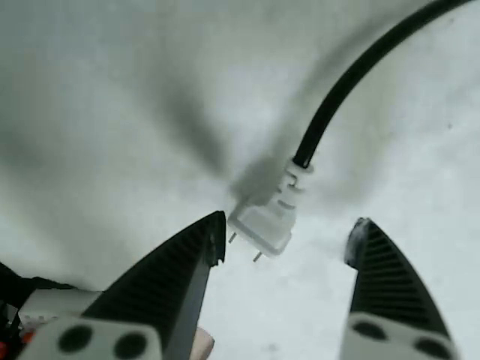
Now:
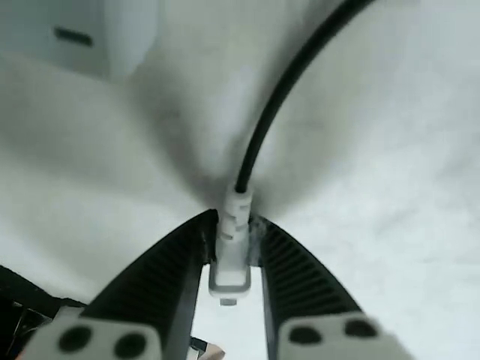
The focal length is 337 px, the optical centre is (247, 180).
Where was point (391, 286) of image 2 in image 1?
[370, 196]
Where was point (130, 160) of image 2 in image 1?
[71, 51]
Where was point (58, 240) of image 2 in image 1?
[17, 188]
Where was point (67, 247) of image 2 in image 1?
[28, 197]
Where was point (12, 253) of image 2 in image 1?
out of view
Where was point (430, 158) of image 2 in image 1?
out of view
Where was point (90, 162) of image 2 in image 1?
[33, 63]
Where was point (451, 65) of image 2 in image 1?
out of view
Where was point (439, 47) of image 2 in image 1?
out of view
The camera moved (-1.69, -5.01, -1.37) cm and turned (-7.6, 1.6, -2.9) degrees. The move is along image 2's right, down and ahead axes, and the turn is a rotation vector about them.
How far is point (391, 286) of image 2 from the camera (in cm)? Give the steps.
In image 1: (370, 196)
Lens distortion: small
Without the rotation = (370, 196) rotated by (7.6, -1.6, 2.9) degrees = (360, 157)
Shift in y = 157 - 286 = -129 px
Pixels from centre = 157 - 180 = -23 px
Depth = (focal length × move down - pixels from centre × move ahead) / shift = (337 × (-5.01) - (-23) × (-1.37)) / (-129) = (-1688.37 - 31.51) / (-129) = -1719.88 / (-129) = 13.3 cm
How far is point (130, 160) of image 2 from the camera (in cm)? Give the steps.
In image 1: (71, 51)
Lens distortion: small
Without the rotation = (71, 51) rotated by (7.6, -1.6, 2.9) degrees = (55, -16)
Shift in y = -16 - 160 = -176 px
Pixels from centre = -16 - 180 = -196 px
Depth = (focal length × move down - pixels from centre × move ahead) / shift = (337 × (-5.01) - (-196) × (-1.37)) / (-176) = (-1688.37 - 268.52) / (-176) = -1956.89 / (-176) = 11.1 cm
